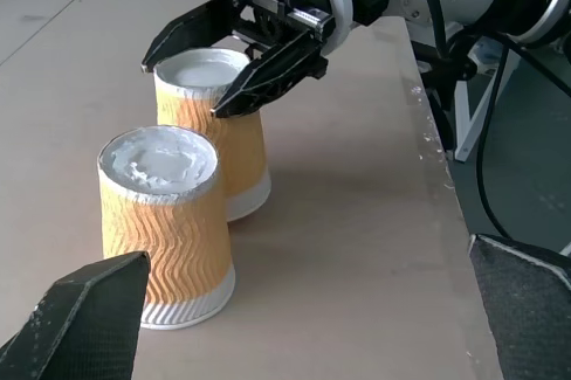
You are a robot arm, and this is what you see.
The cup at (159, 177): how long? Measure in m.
0.103

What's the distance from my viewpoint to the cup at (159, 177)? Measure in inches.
8.1

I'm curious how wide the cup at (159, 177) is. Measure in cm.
5.8

